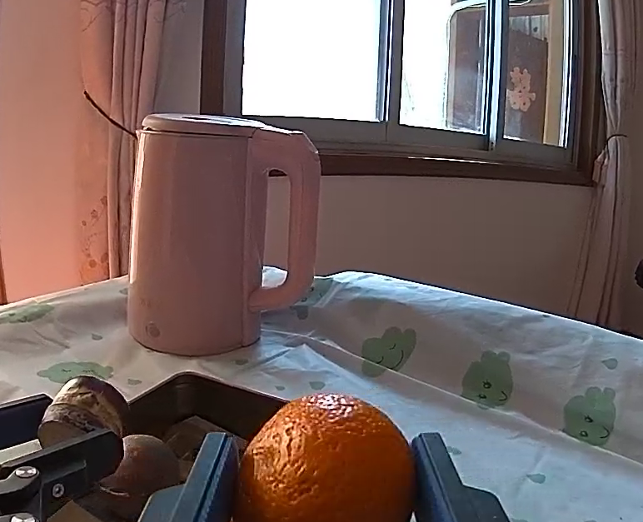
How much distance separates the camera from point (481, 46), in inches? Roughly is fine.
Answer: 69 in
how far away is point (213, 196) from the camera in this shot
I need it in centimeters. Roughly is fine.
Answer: 43 cm
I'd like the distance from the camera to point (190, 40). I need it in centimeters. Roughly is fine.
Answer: 107 cm
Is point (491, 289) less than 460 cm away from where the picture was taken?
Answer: yes
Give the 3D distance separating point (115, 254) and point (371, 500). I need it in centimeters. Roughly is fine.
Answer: 101 cm
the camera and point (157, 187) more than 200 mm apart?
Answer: yes
